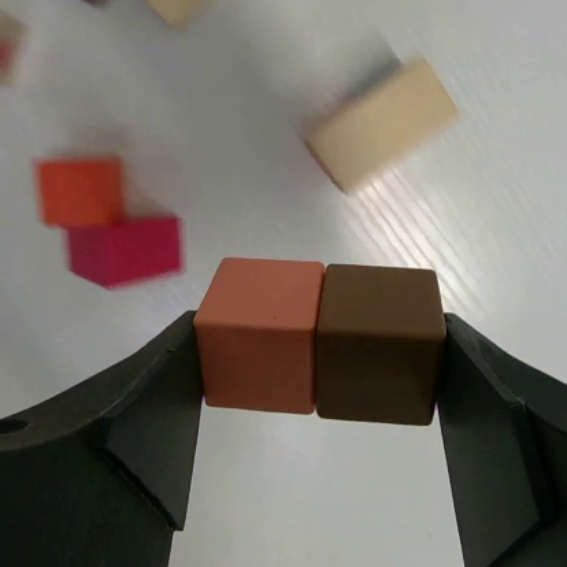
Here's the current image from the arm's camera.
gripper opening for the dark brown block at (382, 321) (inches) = 1
